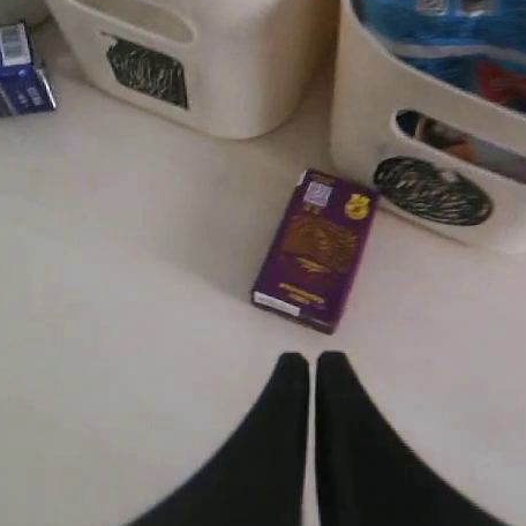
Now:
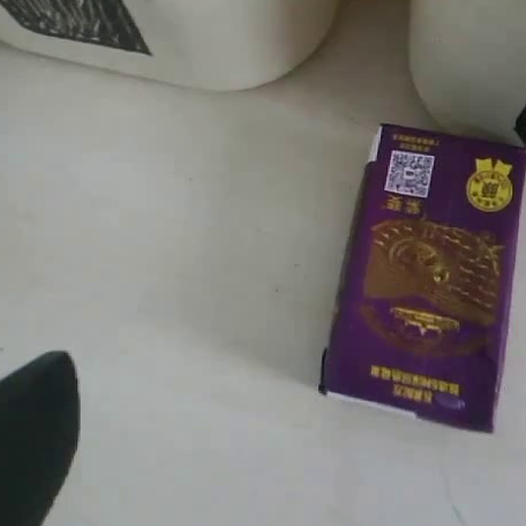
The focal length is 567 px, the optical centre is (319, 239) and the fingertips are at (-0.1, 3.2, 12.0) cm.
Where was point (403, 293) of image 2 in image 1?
[302, 252]
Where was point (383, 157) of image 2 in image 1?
[305, 184]
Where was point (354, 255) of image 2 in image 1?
[281, 229]
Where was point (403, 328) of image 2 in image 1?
[300, 267]
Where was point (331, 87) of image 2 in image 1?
[288, 145]
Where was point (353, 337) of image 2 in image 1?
[274, 268]
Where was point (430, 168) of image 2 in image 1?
[329, 193]
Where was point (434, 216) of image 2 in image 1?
[326, 217]
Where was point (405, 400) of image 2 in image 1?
[295, 301]
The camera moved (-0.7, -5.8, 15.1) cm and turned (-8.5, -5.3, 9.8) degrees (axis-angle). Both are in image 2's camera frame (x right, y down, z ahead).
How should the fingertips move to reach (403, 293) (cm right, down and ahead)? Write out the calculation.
In image 1: (302, 252)
Lens distortion: small
Corrected for the turn = (302, 252) rotated by (8.5, 5.3, -9.8) degrees = (350, 166)
Parallax in y = 166 - 293 = -127 px
Pixels from centre = 166 - 239 = -73 px
Depth = (focal length * move down - pixels from centre * move ahead) / parallax = (567 * (-5.8) - (-73) * 15.1) / (-127) = (-3288.6 - (-1102.3)) / (-127) = -2186.3 / (-127) = 17.2 cm
Right of the camera = (x - centre x) * depth / focal length = (403 - 319) * 17.2 / 567 = 2.5 cm
Down from the camera = (y - centre y) * depth / focal length = (293 - 239) * 17.2 / 567 = 1.6 cm
Offset = (right, down, depth) - fingertips = (2.5, 1.6, 17.2) - (-0.1, 3.2, 12.0) = (2.6, -1.6, 5.2) cm
Between the fingers? no
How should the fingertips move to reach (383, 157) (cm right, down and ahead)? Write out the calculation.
In image 1: (305, 184)
Lens distortion: small
Corrected for the turn = (305, 184) rotated by (8.5, 5.3, -9.8) degrees = (341, 96)
Parallax in y = 96 - 157 = -61 px
Pixels from centre = 96 - 239 = -143 px
Depth = (focal length * move down - pixels from centre * move ahead) / parallax = (567 * (-5.8) - (-143) * 15.1) / (-61) = (-3288.6 - (-2159.3)) / (-61) = -1129.3 / (-61) = 18.5 cm
Right of the camera = (x - centre x) * depth / focal length = (383 - 319) * 18.5 / 567 = 2.1 cm
Down from the camera = (y - centre y) * depth / focal length = (157 - 239) * 18.5 / 567 = -2.7 cm
Offset = (right, down, depth) - fingertips = (2.1, -2.7, 18.5) - (-0.1, 3.2, 12.0) = (2.2, -5.9, 6.5) cm
Between the fingers? no
